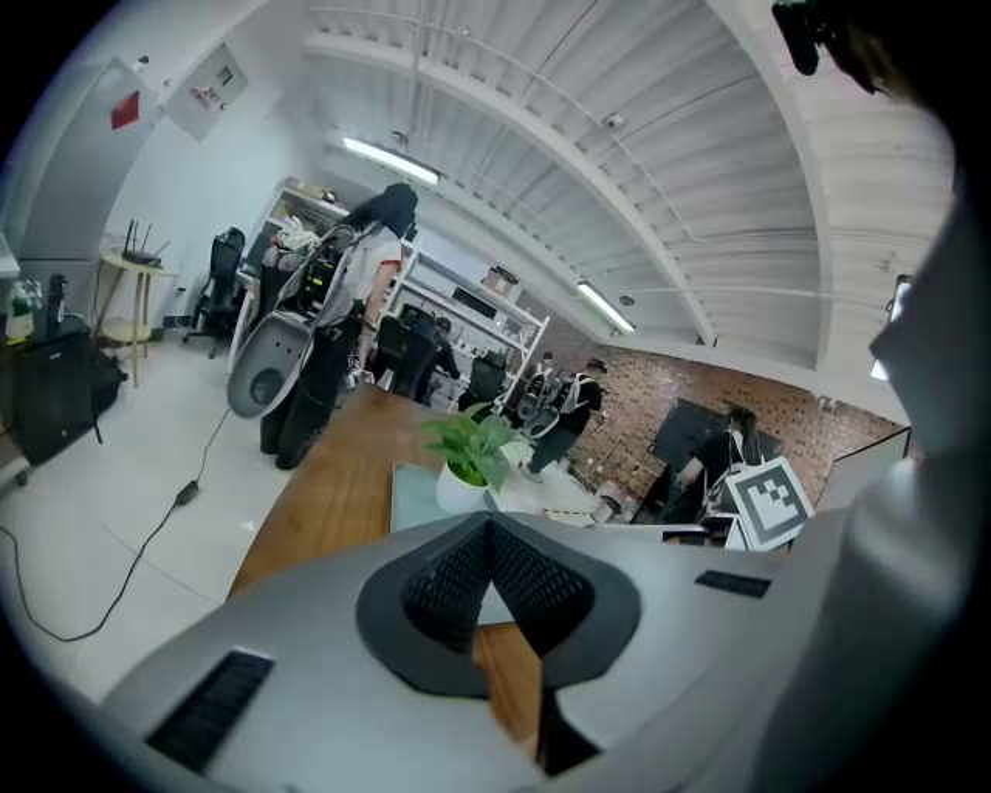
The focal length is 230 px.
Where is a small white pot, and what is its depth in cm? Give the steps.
Position in the image: (459, 496)
Opposite edges: (436, 482), (477, 505)
Size in pixels = sqrt((477 - 436)**2 + (505 - 482)**2) = 47 px
True size ~ 9.3 cm
Distance = focal length * true size / size in pixels = 230 * 9.3 / 47 = 45.5 cm
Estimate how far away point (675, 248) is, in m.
1.837
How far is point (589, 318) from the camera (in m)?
4.203
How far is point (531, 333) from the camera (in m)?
3.470
